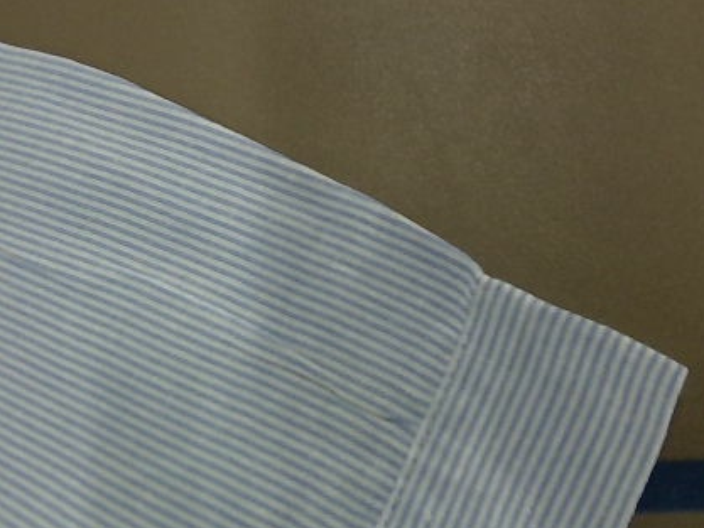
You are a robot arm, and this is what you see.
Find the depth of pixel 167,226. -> 18.7 centimeters
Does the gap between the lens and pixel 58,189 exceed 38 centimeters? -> no
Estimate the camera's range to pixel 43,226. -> 19.3 centimeters
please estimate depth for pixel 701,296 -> 16.5 centimeters
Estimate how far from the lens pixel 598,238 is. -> 17.1 centimeters
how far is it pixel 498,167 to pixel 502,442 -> 6.1 centimeters
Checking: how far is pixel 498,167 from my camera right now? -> 17.8 centimeters
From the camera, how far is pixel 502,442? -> 16.2 centimeters
